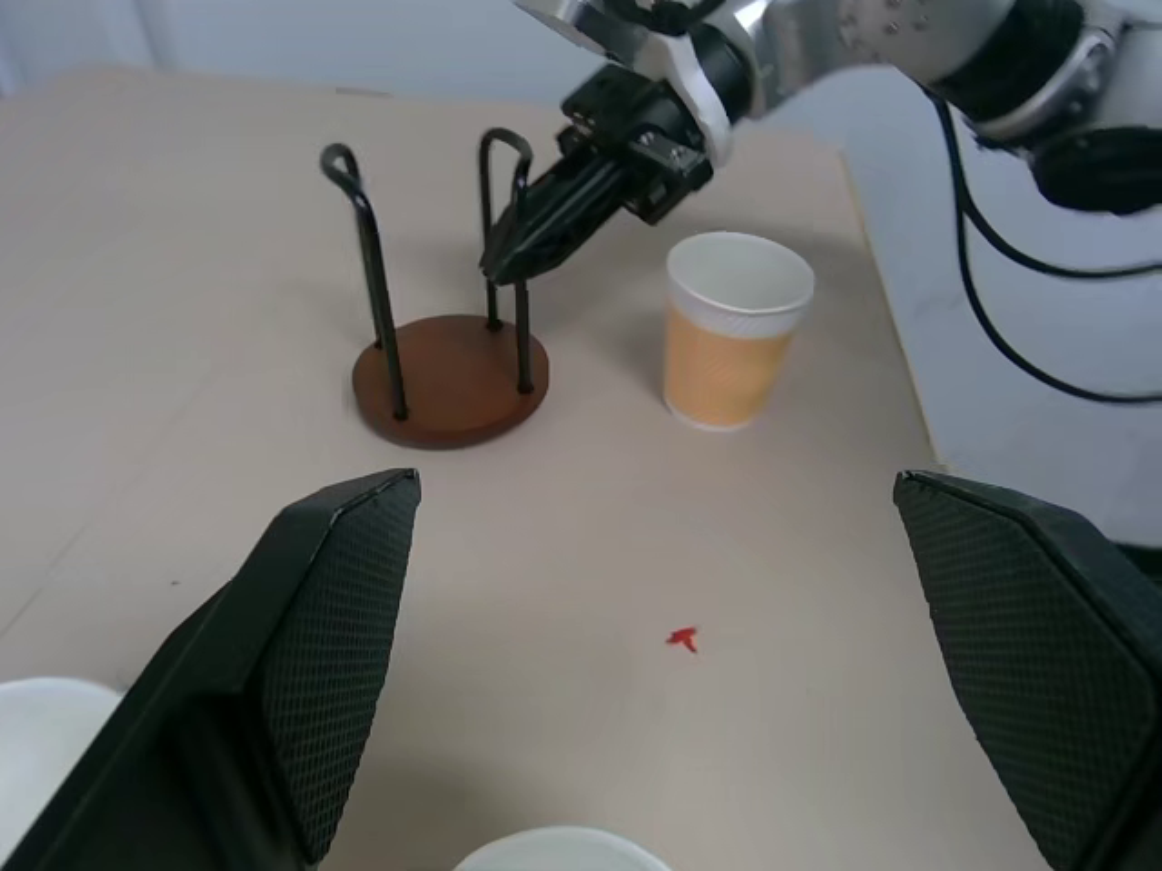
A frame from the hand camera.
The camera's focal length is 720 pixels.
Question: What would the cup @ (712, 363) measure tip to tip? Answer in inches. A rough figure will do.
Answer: It's 4 inches long.

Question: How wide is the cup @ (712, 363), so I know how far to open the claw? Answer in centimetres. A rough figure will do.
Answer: 6 centimetres wide.

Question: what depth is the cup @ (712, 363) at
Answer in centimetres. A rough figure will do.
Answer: Somewhere near 35 centimetres.

